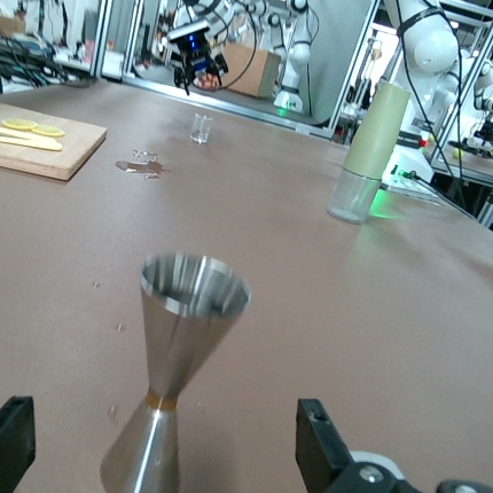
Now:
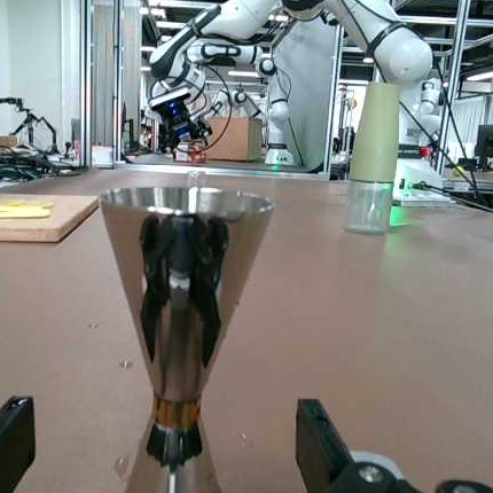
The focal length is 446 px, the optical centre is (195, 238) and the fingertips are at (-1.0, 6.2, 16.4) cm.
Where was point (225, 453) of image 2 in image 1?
[185, 415]
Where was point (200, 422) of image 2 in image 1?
[175, 410]
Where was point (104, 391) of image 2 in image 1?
[100, 348]
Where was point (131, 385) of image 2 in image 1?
[123, 347]
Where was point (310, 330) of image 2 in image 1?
[269, 318]
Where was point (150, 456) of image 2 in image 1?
[137, 425]
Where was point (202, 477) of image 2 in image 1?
[170, 448]
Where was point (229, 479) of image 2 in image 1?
[186, 441]
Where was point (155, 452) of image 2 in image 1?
[141, 423]
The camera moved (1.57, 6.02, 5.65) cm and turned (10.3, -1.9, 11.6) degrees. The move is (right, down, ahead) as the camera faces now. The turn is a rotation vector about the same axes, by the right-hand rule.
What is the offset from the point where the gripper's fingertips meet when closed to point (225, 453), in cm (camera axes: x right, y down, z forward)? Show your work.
In image 1: (185, 415)
Lens distortion: small
Corrected for the turn = (185, 415) rotated by (-10.3, 1.9, -11.6) degrees = (247, 512)
Disparity in y = 512 - 453 = 59 px
Pixels from centre = 512 - 238 = 274 px
Depth = (focal length × move down - pixels from centre × move ahead) / disparity = (446 × 6.02 - 274 × 5.65) / 59 = (2684.92 - 1548.1) / 59 = 1136.82 / 59 = 19.3 cm
Right of the camera = (x - centre x) × depth / focal length = (225 - 195) × 19.3 / 446 = 1.3 cm
Down from the camera = (y - centre y) × depth / focal length = (453 - 238) × 19.3 / 446 = 9.3 cm
Offset = (right, down, depth) - fingertips = (1.3, 9.3, 19.3) - (-1.0, 6.2, 16.4) = (2.3, 3.1, 2.9) cm
Would the fingertips close on that exact spot? no
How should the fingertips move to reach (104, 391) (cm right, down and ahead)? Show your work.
In image 1: (100, 348)
Lens distortion: small
Corrected for the turn = (100, 348) rotated by (-10.3, 1.9, -11.6) degrees = (143, 453)
Disparity in y = 453 - 391 = 62 px
Pixels from centre = 453 - 238 = 215 px
Depth = (focal length × move down - pixels from centre × move ahead) / disparity = (446 × 6.02 - 215 × 5.65) / 62 = (2684.92 - 1214.75) / 62 = 1470.17 / 62 = 23.7 cm
Right of the camera = (x - centre x) × depth / focal length = (104 - 195) × 23.7 / 446 = -4.8 cm
Down from the camera = (y - centre y) × depth / focal length = (391 - 238) × 23.7 / 446 = 8.1 cm
Offset = (right, down, depth) - fingertips = (-4.8, 8.1, 23.7) - (-1.0, 6.2, 16.4) = (-3.8, 1.9, 7.3) cm
Would the fingertips close on that exact spot? no
